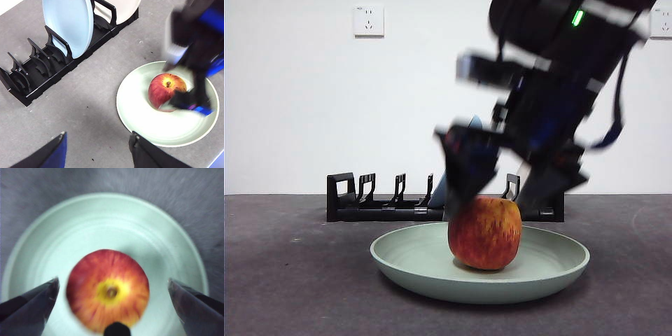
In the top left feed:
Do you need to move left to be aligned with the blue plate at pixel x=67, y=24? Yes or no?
yes

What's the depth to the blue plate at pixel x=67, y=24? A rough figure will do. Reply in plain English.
Depth: 506 mm.

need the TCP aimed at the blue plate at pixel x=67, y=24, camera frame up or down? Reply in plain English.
Camera frame says up.

